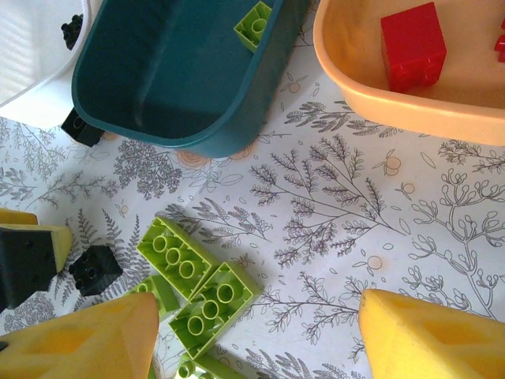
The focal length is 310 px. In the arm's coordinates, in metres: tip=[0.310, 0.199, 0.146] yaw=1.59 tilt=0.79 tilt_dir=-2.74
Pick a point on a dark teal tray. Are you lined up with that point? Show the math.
Dark teal tray: at (166, 74)
Spot straight below the gripper: (325, 289)
Error right in the image ≈ -0.135 m
Error up in the image ≈ 0.201 m
Image right, in the arm's axes = (cos(yaw), sin(yaw)) = (cos(1.59), sin(1.59)) = (-0.019, 1.000)
Image up, in the arm's axes = (-sin(yaw), cos(yaw)) = (-1.000, -0.019)
Move = error right × image right + error up × image up = -0.135 × (-0.019, 1.000) + 0.201 × (-1.000, -0.019) = (-0.198, -0.139) m
New position = tip + move = (0.310, 0.199) + (-0.198, -0.139) = (0.112, 0.060) m
Length of the move = √((-0.198)² + (-0.139)²) = 0.242 m
Lined up (within 0.02 m)? 0.242 ≥ 0.02, so no
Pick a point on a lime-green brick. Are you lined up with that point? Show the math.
Lime-green brick: at (223, 298)
Spot straight below the gripper: (325, 289)
Error right in the image ≈ -0.068 m
Error up in the image ≈ -0.005 m
Image right, in the arm's axes = (cos(yaw), sin(yaw)) = (cos(1.59), sin(1.59)) = (-0.019, 1.000)
Image up, in the arm's axes = (-sin(yaw), cos(yaw)) = (-1.000, -0.019)
Move = error right × image right + error up × image up = -0.068 × (-0.019, 1.000) + (-0.005) × (-1.000, -0.019) = (0.006, -0.068) m
New position = tip + move = (0.310, 0.199) + (0.006, -0.068) = (0.316, 0.131) m
Length of the move = √(0.006² + (-0.068)²) = 0.068 m
Lined up (within 0.02 m)? 0.068 ≥ 0.02, so no
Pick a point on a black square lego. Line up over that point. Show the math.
Black square lego: at (95, 270)
Spot straight below the gripper: (325, 289)
Error right in the image ≈ -0.184 m
Error up in the image ≈ 0.018 m
Image right, in the arm's axes = (cos(yaw), sin(yaw)) = (cos(1.59), sin(1.59)) = (-0.019, 1.000)
Image up, in the arm's axes = (-sin(yaw), cos(yaw)) = (-1.000, -0.019)
Move = error right × image right + error up × image up = -0.184 × (-0.019, 1.000) + 0.018 × (-1.000, -0.019) = (-0.015, -0.184) m
New position = tip + move = (0.310, 0.199) + (-0.015, -0.184) = (0.295, 0.015) m
Length of the move = √((-0.015)² + (-0.184)²) = 0.185 m
Lined up to begin with (within 0.02 m)? 0.185 ≥ 0.02, so no
